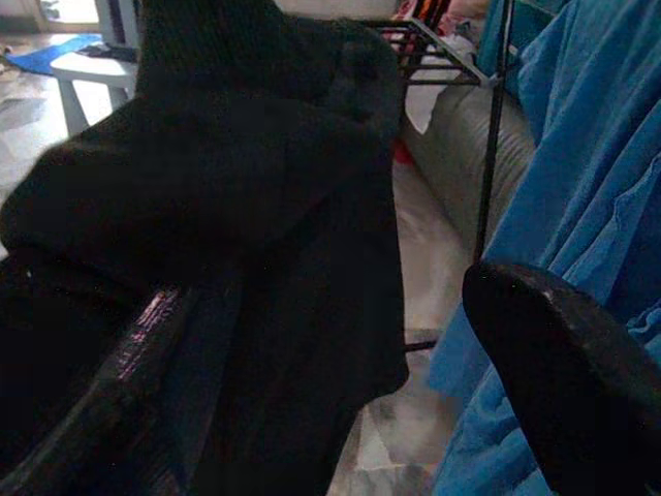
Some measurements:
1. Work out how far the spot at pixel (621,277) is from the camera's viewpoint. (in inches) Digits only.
10
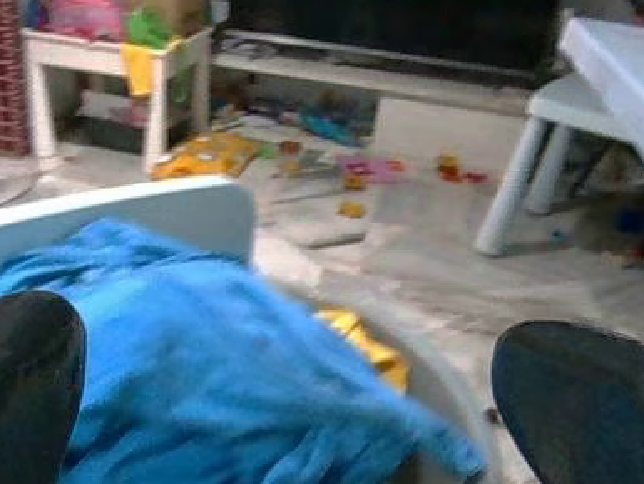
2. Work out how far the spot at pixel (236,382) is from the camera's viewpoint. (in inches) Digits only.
13
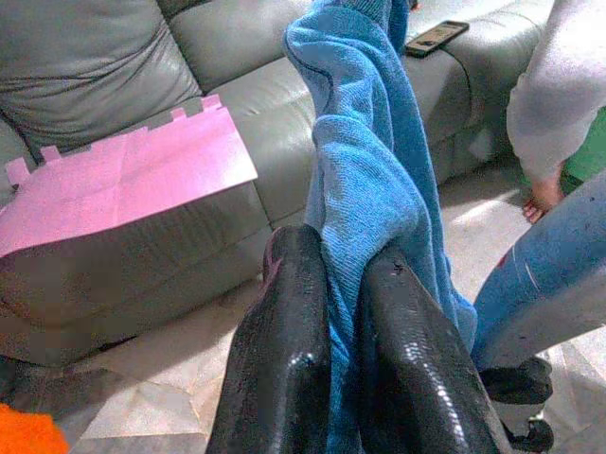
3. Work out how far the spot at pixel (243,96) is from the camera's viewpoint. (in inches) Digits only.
39
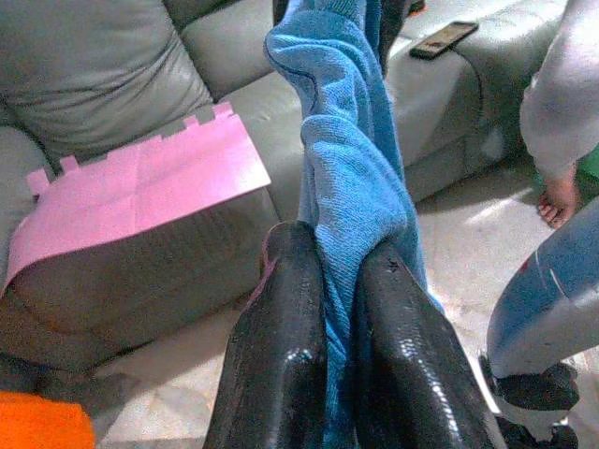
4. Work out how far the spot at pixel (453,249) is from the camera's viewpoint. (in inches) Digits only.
38
